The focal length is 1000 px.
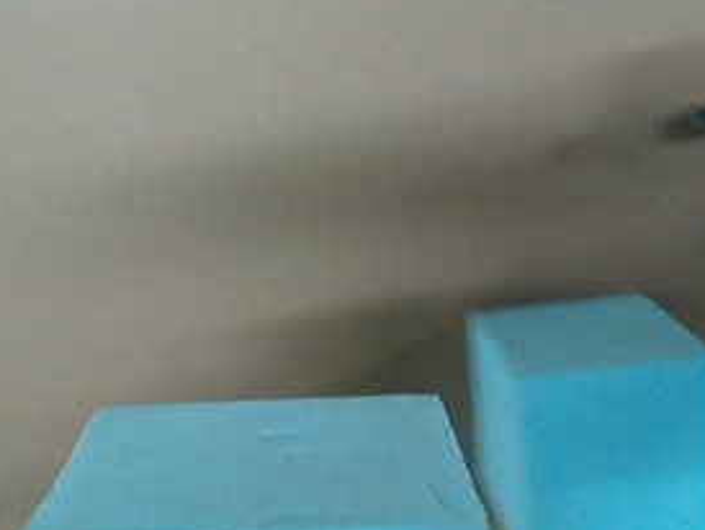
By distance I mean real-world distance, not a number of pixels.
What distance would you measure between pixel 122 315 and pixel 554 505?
0.477 feet

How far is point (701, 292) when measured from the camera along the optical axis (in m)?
0.336

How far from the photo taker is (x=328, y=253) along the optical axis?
320 mm

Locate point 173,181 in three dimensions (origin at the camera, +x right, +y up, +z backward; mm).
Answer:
(-56, 26, -310)

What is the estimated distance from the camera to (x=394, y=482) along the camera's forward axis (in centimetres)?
13.6

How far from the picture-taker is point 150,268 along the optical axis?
31.6cm

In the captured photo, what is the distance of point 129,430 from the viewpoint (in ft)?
0.524

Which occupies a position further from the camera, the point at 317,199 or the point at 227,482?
the point at 317,199

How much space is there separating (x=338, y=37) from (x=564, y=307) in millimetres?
113

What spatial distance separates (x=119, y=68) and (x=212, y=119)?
3.2 cm

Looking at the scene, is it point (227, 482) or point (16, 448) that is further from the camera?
point (16, 448)

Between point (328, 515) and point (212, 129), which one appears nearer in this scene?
point (328, 515)

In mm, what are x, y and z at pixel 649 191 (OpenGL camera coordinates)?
(96, 24, -325)

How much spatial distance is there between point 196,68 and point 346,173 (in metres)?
0.057

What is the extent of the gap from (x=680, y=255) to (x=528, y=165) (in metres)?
0.061

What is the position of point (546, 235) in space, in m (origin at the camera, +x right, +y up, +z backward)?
(0.063, 0.010, -0.326)

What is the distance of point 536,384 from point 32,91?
0.564 feet

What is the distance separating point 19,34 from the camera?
295 millimetres

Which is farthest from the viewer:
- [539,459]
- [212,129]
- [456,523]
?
[212,129]

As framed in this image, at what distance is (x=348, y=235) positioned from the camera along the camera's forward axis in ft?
1.048

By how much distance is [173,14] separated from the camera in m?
0.298

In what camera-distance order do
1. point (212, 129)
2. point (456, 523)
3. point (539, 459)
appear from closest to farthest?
point (456, 523) → point (539, 459) → point (212, 129)

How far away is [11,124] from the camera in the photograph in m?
0.301
